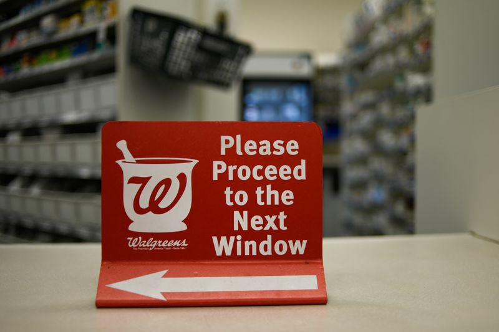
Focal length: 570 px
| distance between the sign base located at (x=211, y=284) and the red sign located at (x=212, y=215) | 2.3 inches |
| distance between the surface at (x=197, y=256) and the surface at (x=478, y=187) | 14.5 inches |
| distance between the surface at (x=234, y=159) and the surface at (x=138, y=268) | 4.8 inches |
